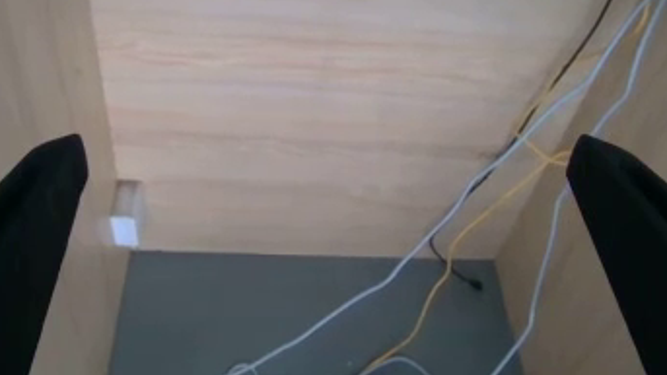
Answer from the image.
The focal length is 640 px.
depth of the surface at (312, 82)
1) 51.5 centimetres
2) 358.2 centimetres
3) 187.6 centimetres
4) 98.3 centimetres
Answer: 4) 98.3 centimetres
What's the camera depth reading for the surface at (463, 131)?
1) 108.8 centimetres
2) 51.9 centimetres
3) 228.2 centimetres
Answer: 1) 108.8 centimetres
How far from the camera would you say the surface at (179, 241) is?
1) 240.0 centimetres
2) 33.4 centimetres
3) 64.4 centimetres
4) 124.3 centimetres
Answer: 4) 124.3 centimetres
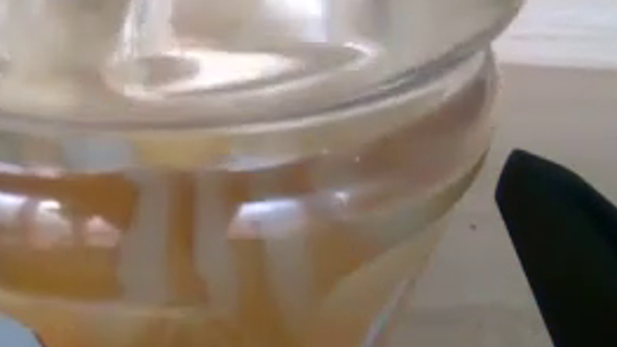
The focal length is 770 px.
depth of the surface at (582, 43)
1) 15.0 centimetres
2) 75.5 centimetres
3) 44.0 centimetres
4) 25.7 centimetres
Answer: 3) 44.0 centimetres
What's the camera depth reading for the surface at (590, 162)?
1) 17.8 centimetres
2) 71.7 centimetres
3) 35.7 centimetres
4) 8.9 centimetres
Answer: 3) 35.7 centimetres
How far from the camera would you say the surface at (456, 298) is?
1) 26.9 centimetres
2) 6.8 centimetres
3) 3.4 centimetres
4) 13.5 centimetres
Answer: 1) 26.9 centimetres
